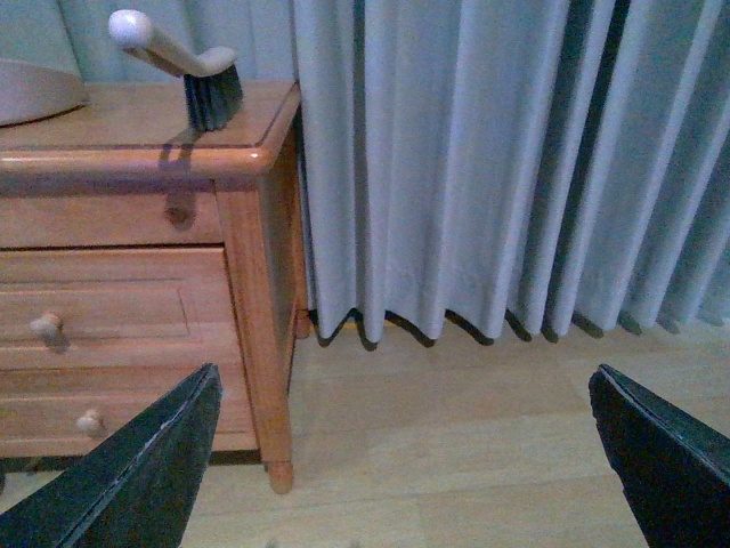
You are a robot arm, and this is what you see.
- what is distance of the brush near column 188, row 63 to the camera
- 39.3 centimetres
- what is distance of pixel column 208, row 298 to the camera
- 45.5 centimetres
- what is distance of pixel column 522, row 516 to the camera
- 64.5 centimetres
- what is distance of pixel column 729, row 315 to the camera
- 93.5 centimetres
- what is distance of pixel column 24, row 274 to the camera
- 44.2 centimetres
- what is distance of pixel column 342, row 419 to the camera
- 78.6 centimetres
